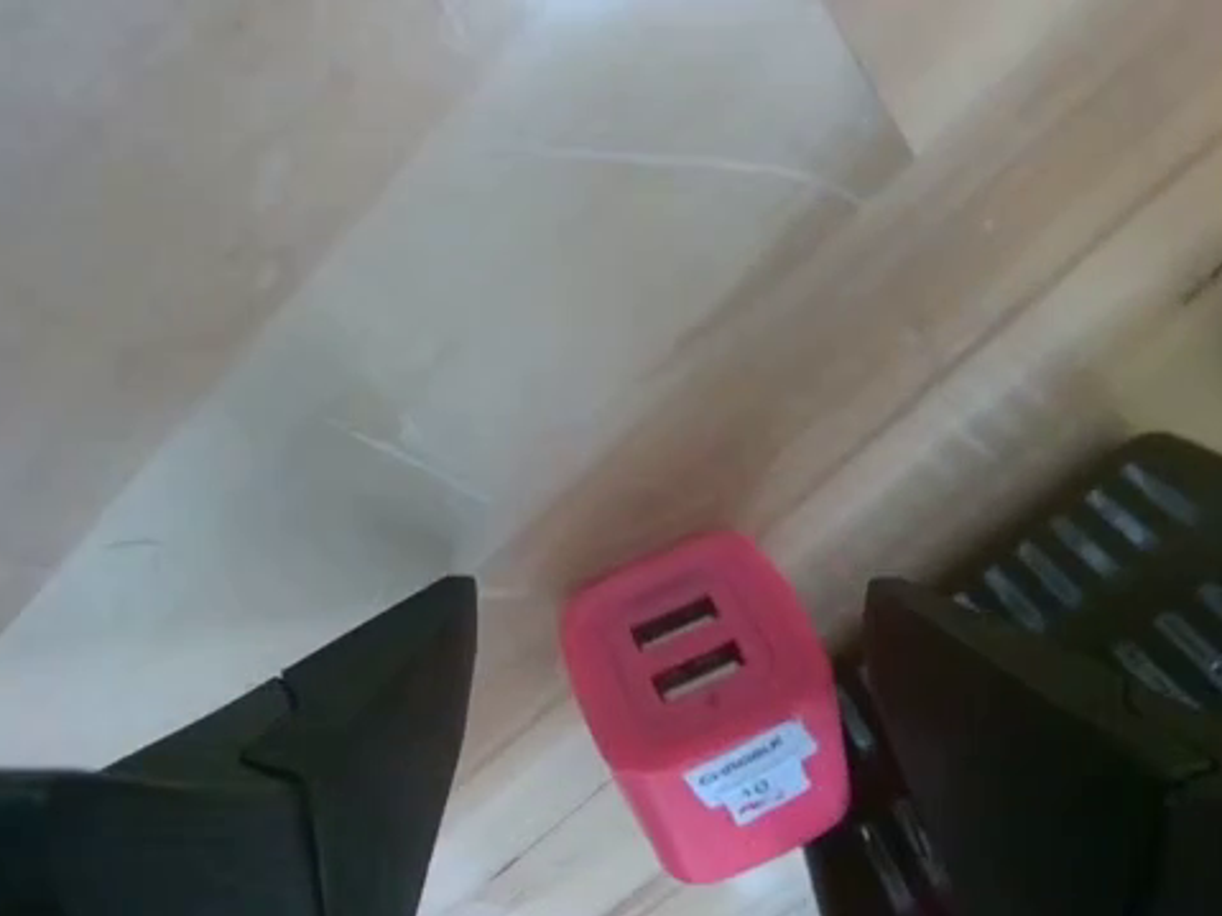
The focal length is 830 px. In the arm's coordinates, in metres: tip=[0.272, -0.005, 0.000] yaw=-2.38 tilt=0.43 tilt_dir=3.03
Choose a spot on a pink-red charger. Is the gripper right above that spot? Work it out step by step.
Pink-red charger: at (695, 702)
Going straight down, the gripper lands at: (636, 526)
Error right in the image: about 0.001 m
Error up in the image: about -0.012 m
Image right, in the arm's axes = (cos(yaw), sin(yaw)) = (cos(-2.38), sin(-2.38)) = (-0.724, -0.690)
Image up, in the arm's axes = (-sin(yaw), cos(yaw)) = (0.690, -0.724)
Move = error right * image right + error up * image up = 0.001 * (-0.724, -0.690) + (-0.012) * (0.690, -0.724) = (-0.009, 0.008) m
New position = tip + move = (0.272, -0.005) + (-0.009, 0.008) = (0.263, 0.003) m
Distance to move = sqrt((-0.009)^2 + 0.008^2) = 0.012 m
Lined up (within 0.02 m)? 0.012 < 0.02, so yes
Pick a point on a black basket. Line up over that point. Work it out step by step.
Black basket: at (1128, 613)
Going straight down, the gripper lands at: (636, 526)
Error right in the image: about 0.069 m
Error up in the image: about -0.012 m
Image right, in the arm's axes = (cos(yaw), sin(yaw)) = (cos(-2.38), sin(-2.38)) = (-0.724, -0.690)
Image up, in the arm's axes = (-sin(yaw), cos(yaw)) = (0.690, -0.724)
Move = error right * image right + error up * image up = 0.069 * (-0.724, -0.690) + (-0.012) * (0.690, -0.724) = (-0.058, -0.039) m
New position = tip + move = (0.272, -0.005) + (-0.058, -0.039) = (0.214, -0.044) m
Distance to move = sqrt((-0.058)^2 + (-0.039)^2) = 0.070 m
Lined up before moving (within 0.02 m)? 0.070 >= 0.02, so no
